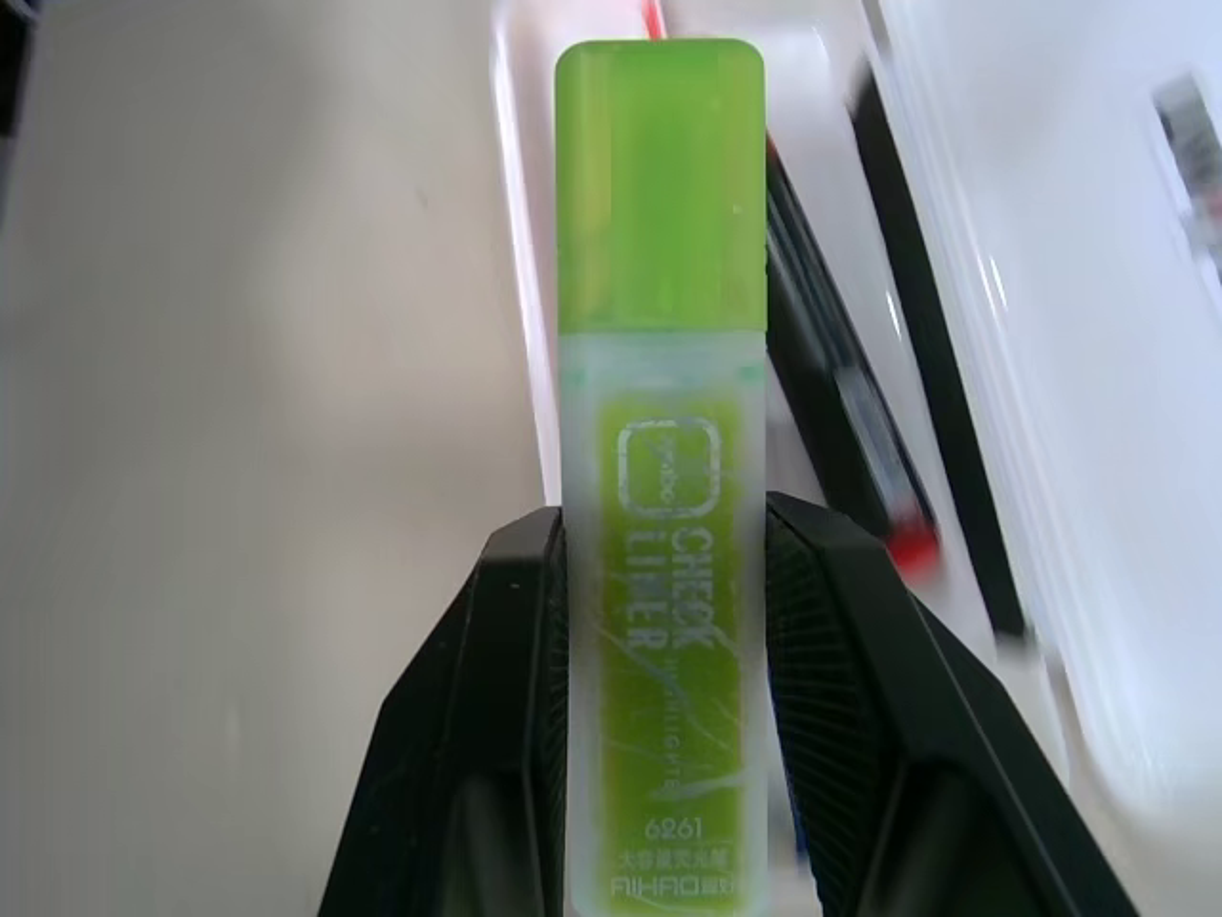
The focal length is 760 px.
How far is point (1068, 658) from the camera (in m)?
0.15
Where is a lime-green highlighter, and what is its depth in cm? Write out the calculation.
Pixel: (659, 123)
Edge pixels: (564, 479), (762, 477)
Span in pixels = sqrt((762 - 564)**2 + (479 - 477)**2) = 198 px
Actual span ~ 2.3 cm
Depth = focal length * actual span / span in pixels = 760 * 2.3 / 198 = 8.8 cm
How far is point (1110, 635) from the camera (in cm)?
15.5
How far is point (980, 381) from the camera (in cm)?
16.8
